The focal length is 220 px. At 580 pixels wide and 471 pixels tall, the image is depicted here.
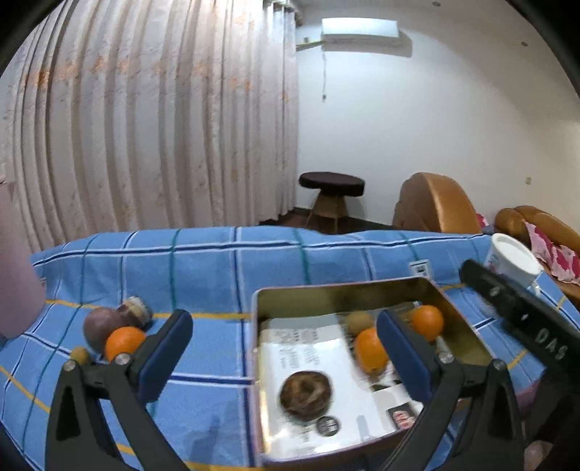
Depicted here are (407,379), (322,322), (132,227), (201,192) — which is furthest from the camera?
(201,192)

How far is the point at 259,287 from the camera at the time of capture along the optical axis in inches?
9.28

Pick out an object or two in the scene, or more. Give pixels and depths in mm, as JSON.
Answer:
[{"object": "tin tray", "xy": [457, 318], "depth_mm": 163}]

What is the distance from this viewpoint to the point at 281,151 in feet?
6.581

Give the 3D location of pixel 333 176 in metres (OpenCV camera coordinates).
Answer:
(0.476, -0.683, 2.004)

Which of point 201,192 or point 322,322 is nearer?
point 322,322

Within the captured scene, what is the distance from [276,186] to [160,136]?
1326mm

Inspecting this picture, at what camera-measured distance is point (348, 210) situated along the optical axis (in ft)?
7.927

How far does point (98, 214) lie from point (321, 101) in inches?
88.39

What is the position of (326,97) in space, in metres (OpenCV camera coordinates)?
(0.459, -1.595, 1.924)

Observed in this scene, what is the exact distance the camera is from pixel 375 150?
2.006 metres

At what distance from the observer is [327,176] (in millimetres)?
1933

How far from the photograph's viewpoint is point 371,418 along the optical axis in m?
0.124

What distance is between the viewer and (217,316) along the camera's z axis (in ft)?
0.736

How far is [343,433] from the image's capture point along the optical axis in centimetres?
11.6

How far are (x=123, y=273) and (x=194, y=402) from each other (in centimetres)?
18.4

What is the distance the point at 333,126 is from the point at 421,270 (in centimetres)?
225.8

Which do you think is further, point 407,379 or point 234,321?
point 234,321
